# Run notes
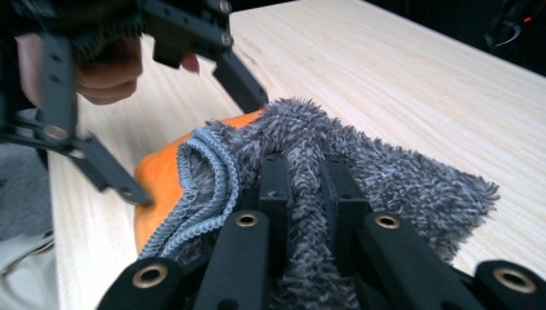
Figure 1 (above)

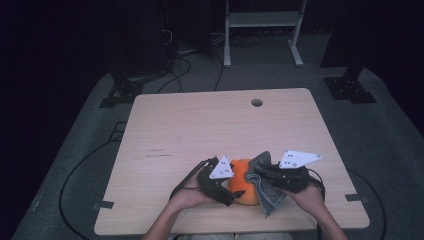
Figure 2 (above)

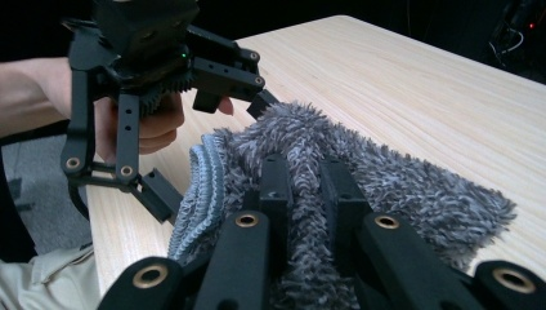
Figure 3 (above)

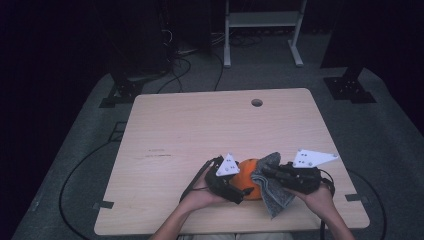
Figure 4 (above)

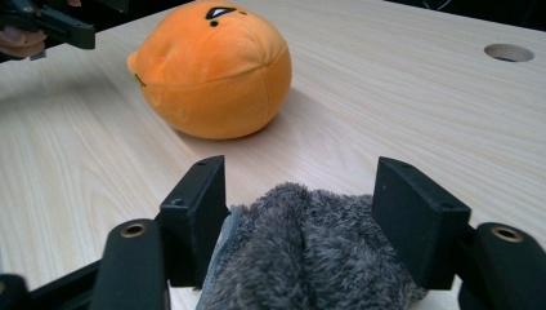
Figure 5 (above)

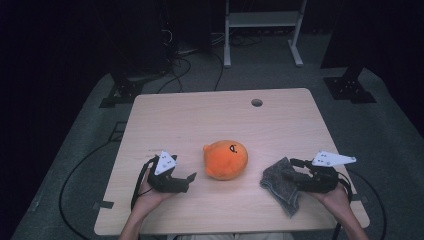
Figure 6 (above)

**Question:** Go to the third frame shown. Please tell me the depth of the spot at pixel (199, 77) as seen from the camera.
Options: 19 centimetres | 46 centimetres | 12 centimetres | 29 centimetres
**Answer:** 19 centimetres

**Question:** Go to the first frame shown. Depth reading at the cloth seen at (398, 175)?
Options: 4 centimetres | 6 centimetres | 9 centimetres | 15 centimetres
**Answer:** 9 centimetres

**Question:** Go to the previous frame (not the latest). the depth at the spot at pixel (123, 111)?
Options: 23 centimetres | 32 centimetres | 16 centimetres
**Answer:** 32 centimetres

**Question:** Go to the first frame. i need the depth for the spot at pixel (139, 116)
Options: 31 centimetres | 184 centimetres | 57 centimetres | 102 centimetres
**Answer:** 31 centimetres

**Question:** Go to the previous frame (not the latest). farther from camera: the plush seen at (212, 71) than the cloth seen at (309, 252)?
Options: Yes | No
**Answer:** Yes

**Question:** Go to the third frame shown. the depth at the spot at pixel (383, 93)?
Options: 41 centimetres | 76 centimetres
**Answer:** 41 centimetres

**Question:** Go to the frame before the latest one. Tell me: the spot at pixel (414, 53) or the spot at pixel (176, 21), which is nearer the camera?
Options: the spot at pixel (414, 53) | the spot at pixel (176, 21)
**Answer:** the spot at pixel (176, 21)

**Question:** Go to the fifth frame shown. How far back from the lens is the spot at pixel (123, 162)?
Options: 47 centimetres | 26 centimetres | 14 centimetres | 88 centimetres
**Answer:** 26 centimetres

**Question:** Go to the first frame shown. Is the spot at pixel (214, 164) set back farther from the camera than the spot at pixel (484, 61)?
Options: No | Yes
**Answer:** No

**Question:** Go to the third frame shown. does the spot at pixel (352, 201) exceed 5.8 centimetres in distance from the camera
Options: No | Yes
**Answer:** Yes

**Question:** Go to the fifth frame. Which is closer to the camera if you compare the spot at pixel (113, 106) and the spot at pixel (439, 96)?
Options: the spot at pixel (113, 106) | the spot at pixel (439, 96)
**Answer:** the spot at pixel (439, 96)

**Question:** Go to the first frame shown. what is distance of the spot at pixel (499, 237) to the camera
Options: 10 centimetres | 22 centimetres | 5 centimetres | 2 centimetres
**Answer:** 22 centimetres

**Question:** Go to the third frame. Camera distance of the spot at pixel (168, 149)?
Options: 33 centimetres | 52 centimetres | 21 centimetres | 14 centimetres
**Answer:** 33 centimetres

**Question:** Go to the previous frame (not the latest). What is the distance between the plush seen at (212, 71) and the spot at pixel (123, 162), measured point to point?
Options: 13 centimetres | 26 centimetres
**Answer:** 13 centimetres

